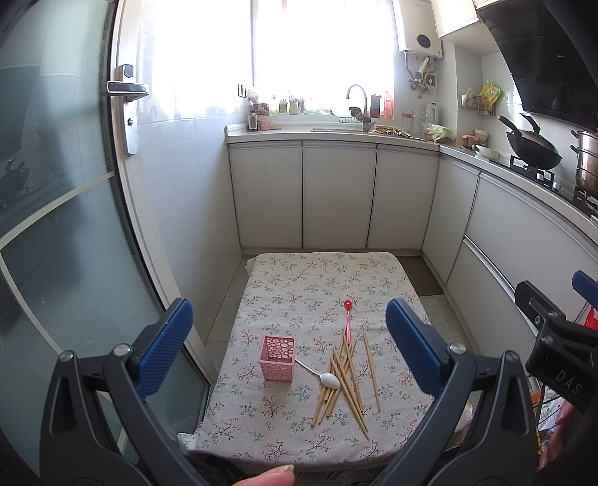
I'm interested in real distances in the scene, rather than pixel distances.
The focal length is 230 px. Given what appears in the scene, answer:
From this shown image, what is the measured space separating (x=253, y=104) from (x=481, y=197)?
149.9 centimetres

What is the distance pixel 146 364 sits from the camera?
65 mm

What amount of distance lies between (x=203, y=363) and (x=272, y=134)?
1038 mm

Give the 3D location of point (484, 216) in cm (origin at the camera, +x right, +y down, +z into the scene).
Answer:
(81.8, -8.3, 70.0)

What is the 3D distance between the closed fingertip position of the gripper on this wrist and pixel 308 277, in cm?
68.7

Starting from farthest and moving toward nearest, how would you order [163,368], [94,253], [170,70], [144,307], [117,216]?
[170,70] > [144,307] > [117,216] > [94,253] > [163,368]

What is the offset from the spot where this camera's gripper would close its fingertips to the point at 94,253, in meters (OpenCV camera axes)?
(-0.311, -0.007, 0.138)

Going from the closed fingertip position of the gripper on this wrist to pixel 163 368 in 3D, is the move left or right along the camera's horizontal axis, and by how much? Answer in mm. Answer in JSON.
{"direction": "left", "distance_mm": 54}

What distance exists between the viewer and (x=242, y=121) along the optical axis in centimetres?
129.0

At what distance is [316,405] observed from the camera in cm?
39.8

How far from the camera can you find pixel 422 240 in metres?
1.289

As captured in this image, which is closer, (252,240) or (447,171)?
(447,171)

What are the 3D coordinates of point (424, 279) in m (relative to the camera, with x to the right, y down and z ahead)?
(0.823, 0.261, 1.202)

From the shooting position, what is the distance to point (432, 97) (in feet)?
4.236

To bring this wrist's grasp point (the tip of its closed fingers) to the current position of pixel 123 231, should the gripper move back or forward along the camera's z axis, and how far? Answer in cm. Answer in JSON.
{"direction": "forward", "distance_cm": 21.1}

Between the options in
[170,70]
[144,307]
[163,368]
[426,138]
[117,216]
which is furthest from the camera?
[426,138]

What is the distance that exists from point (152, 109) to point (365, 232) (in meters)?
1.206

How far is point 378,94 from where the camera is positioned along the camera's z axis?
1370 mm

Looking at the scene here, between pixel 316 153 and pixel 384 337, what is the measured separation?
2.963ft

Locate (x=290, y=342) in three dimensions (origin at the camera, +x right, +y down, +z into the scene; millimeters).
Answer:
(4, 236, 472)

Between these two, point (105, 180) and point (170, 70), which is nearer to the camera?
point (105, 180)

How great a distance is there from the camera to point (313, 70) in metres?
1.323

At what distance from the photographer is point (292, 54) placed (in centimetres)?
127.4

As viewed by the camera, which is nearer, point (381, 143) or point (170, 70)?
point (170, 70)

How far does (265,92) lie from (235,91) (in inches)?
15.16

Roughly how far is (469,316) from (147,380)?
3.793 feet

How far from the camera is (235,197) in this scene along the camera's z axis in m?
1.245
